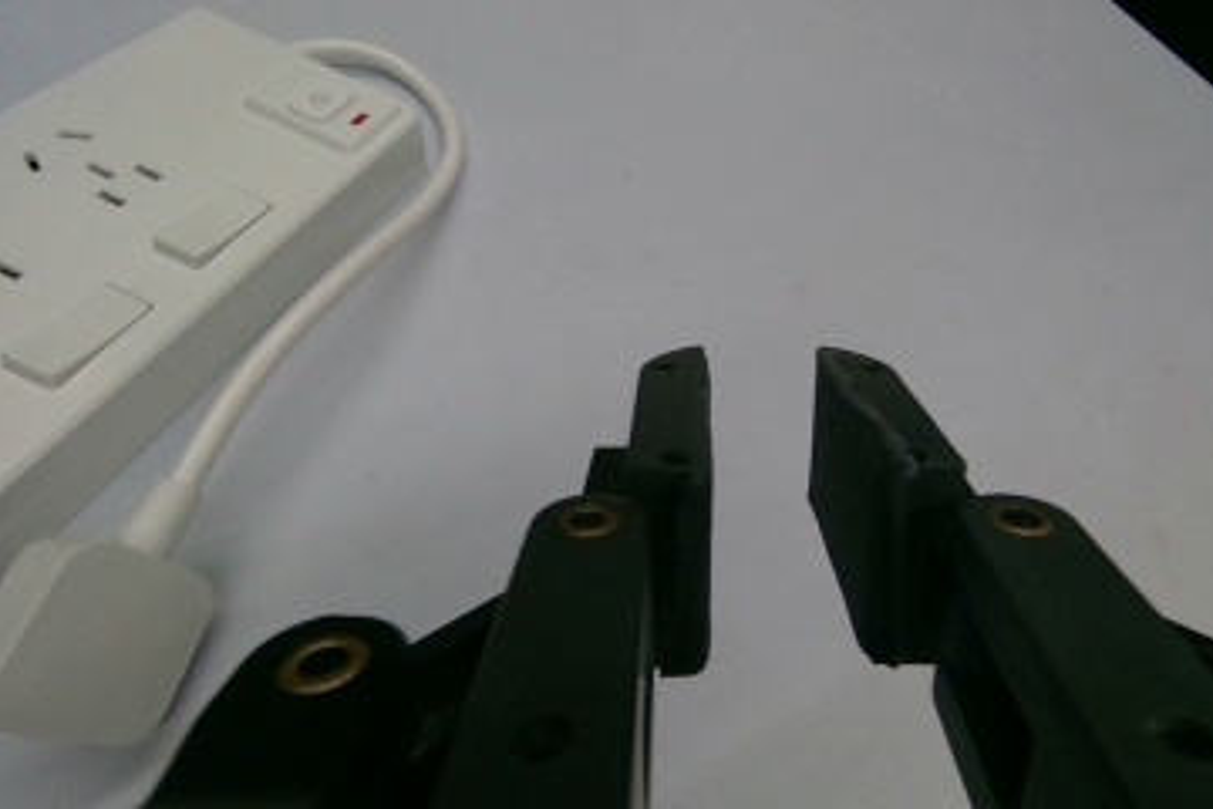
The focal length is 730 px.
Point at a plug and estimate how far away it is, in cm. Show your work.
Position in the image: (82, 642)
Edge pixels: (97, 746), (109, 544)
Apparent size = sqrt((109 - 97)**2 + (746 - 544)**2) = 202 px
True size ~ 3.9 cm
Distance = focal length * true size / apparent size = 730 * 3.9 / 202 = 14.1 cm
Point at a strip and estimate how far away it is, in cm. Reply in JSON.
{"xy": [149, 254], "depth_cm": 19.2}
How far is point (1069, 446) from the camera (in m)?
0.27
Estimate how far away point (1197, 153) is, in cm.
42.2
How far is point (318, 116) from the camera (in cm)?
22.9
